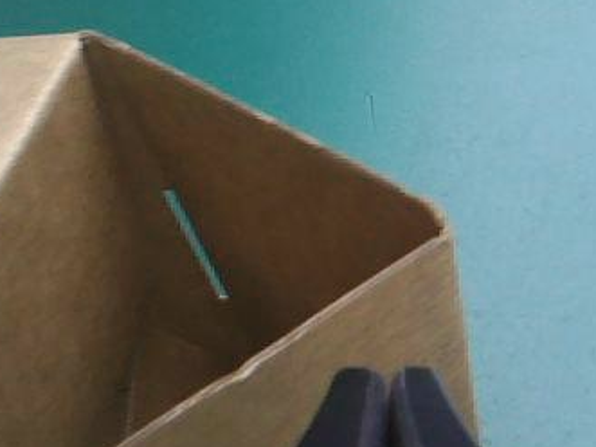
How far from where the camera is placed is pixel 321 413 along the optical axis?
0.339 feet

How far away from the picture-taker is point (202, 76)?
436 mm

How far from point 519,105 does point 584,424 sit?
145 millimetres

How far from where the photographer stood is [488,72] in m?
0.405

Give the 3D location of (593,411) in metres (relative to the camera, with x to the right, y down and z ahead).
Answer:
(0.111, 0.071, 0.330)

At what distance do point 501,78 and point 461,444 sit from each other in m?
0.329

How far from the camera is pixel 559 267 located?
0.357m

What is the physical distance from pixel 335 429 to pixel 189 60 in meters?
0.362

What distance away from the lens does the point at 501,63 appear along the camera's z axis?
0.406 meters

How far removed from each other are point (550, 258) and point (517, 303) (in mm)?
24

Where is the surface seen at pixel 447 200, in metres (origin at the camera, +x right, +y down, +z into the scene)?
(0.065, -0.010, 0.381)

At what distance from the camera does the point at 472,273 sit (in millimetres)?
364

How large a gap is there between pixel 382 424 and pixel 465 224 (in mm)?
280

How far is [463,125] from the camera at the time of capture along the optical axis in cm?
39.6

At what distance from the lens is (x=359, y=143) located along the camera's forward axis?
0.402 m

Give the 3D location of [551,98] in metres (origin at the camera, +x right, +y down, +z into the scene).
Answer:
(0.114, -0.057, 0.392)

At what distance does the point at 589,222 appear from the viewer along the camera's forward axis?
0.363 m

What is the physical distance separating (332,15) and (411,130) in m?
0.080
